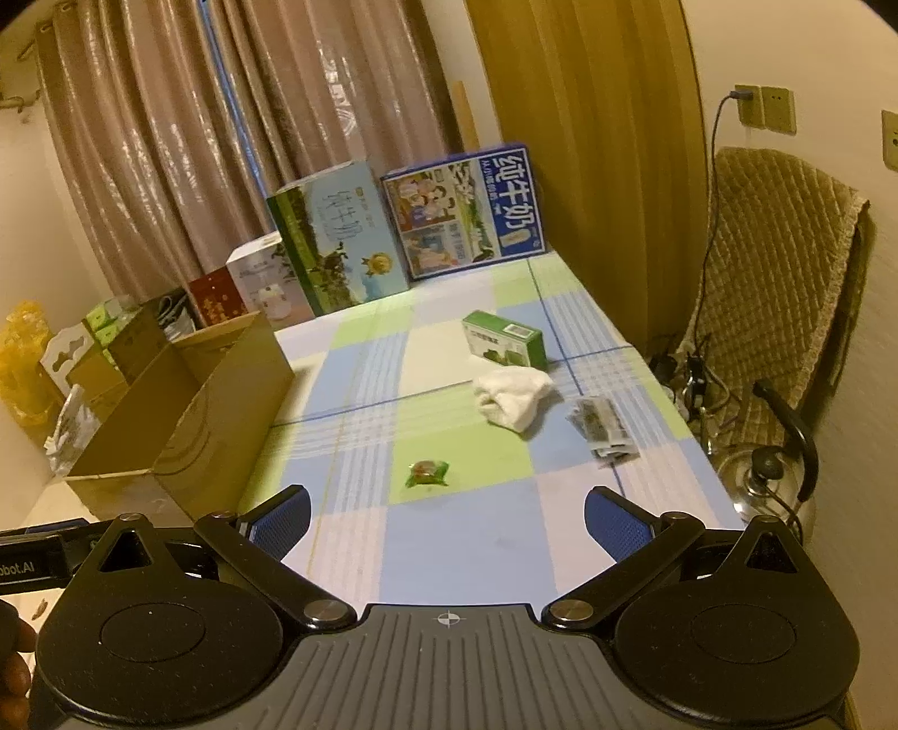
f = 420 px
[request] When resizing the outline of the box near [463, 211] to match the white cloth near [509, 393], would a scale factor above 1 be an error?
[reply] Yes.
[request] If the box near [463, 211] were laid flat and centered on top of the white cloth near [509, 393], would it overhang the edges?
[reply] Yes.
